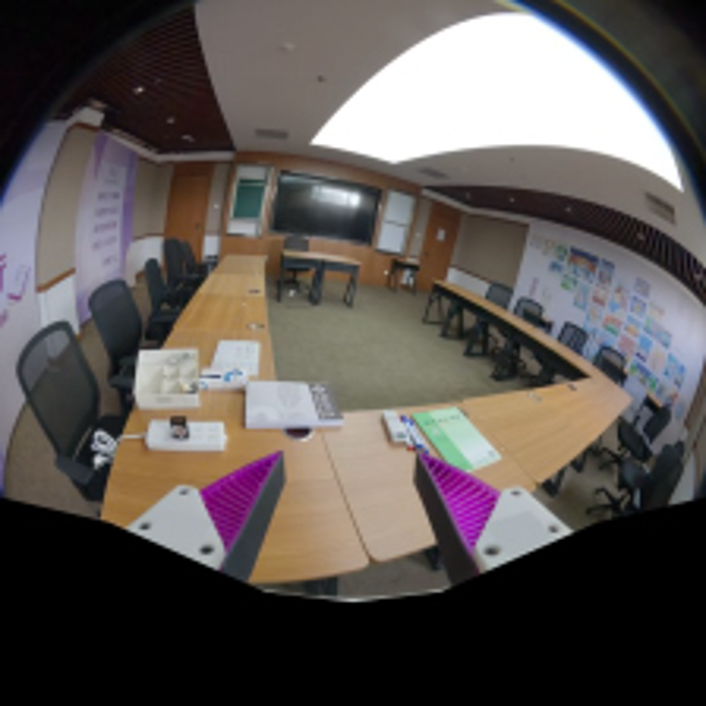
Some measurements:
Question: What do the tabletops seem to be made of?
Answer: Wood

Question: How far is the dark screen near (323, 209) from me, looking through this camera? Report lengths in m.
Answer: 5.19 m.

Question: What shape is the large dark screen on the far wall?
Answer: Rectangular

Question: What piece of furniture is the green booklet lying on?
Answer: Table

